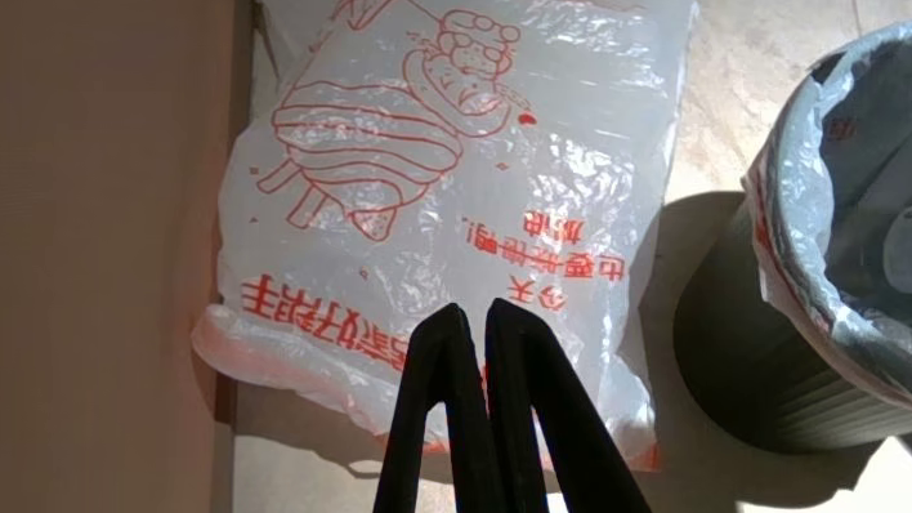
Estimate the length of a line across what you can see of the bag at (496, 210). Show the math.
True size ≈ 36.2 cm
Endpoints: (224, 179), (650, 228)
Size in the image = √((650 - 224)² + (228 - 179)²) = 429 px
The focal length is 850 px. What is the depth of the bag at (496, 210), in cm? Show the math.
Distance = focal length · true size / size in the image = 850 · 36.2 / 429 = 71.7 cm
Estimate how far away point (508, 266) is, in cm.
69.7
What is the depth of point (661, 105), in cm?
78.2
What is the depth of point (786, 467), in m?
0.750
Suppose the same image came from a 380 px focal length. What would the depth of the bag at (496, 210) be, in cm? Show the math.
Distance = focal length · true size / size in the image = 380 · 36.2 / 429 = 32.1 cm
